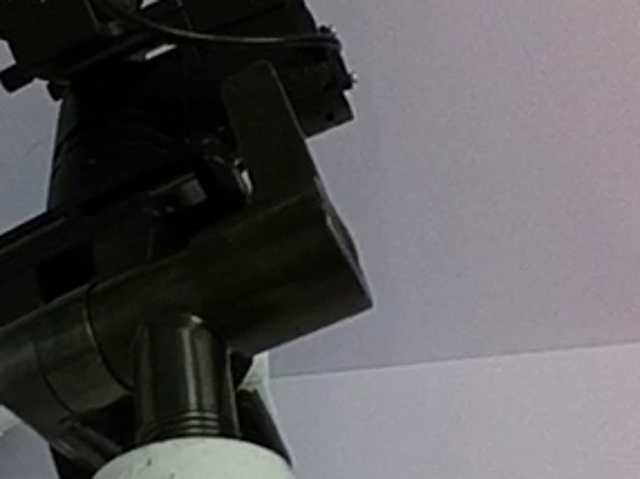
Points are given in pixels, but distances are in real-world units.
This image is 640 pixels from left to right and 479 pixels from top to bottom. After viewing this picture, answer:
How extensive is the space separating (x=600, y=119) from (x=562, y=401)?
1.093 ft

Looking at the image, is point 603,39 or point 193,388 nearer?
point 193,388

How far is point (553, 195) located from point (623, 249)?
12.3cm

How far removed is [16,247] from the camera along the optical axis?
0.718ft

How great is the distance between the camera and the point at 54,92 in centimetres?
31.1

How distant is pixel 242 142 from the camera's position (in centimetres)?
18.1

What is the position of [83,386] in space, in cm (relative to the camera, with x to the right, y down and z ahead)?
(-4.9, 3.0, 15.2)

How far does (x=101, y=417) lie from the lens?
0.166m

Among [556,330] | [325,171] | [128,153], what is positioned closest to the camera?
[128,153]

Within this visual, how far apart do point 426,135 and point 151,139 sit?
50.6 cm

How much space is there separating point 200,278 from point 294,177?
0.103 ft

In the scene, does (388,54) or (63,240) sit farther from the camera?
(388,54)

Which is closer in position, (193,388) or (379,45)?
(193,388)

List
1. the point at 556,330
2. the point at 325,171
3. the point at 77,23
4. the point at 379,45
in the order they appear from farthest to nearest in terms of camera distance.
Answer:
the point at 556,330
the point at 325,171
the point at 379,45
the point at 77,23

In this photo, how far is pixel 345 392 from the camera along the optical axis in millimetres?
910

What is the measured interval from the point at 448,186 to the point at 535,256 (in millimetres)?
144

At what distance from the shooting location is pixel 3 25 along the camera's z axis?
11.23 inches

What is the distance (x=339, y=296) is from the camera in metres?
0.150

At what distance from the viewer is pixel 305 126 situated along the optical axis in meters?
0.300

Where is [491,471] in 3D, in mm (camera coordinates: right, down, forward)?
(193, 246, 805)

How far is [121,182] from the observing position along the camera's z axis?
0.225 m

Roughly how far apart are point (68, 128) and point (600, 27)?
0.557 meters

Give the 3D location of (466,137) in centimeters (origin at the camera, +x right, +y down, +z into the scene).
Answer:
(14.4, -10.0, 74.3)
